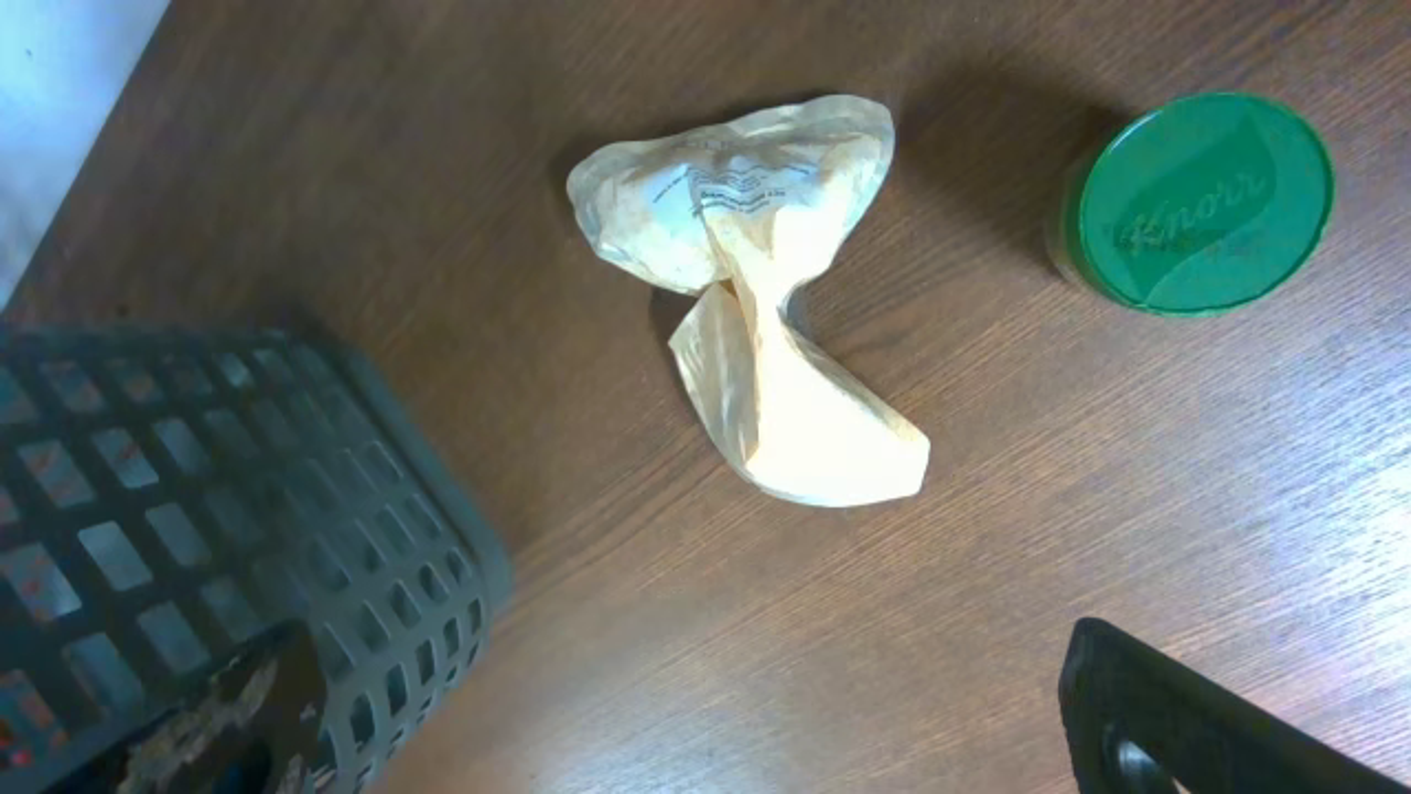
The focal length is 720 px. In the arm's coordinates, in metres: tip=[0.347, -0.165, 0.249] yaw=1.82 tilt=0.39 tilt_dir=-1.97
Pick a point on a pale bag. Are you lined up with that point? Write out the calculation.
Pale bag: at (717, 208)
Where the gripper would land: (874, 367)
Offset right in the picture ≈ -0.055 m
Offset up in the picture ≈ 0.070 m
Picture right, in the arm's axes = (cos(yaw), sin(yaw)) = (cos(1.82), sin(1.82)) = (-0.247, 0.969)
Picture up, in the arm's axes = (-sin(yaw), cos(yaw)) = (-0.969, -0.247)
Move = offset right × picture right + offset up × picture up = -0.055 × (-0.247, 0.969) + 0.070 × (-0.969, -0.247) = (-0.054, -0.071) m
Goal = tip + move = (0.347, -0.165) + (-0.054, -0.071) = (0.293, -0.236) m
Length of the move = √((-0.054)² + (-0.071)²) = 0.089 m
Lined up (within 0.02 m)? 0.089 ≥ 0.02, so no
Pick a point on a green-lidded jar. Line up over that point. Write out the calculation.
Green-lidded jar: at (1187, 223)
Where the gripper would land: (874, 367)
Offset right in the picture ≈ 0.098 m
Offset up in the picture ≈ 0.063 m
Picture right, in the arm's axes = (cos(yaw), sin(yaw)) = (cos(1.82), sin(1.82)) = (-0.247, 0.969)
Picture up, in the arm's axes = (-sin(yaw), cos(yaw)) = (-0.969, -0.247)
Move = offset right × picture right + offset up × picture up = 0.098 × (-0.247, 0.969) + 0.063 × (-0.969, -0.247) = (-0.085, 0.079) m
Goal = tip + move = (0.347, -0.165) + (-0.085, 0.079) = (0.262, -0.086) m
Length of the move = √((-0.085)² + 0.079²) = 0.116 m
Lined up already (within 0.02 m)? 0.116 ≥ 0.02, so no
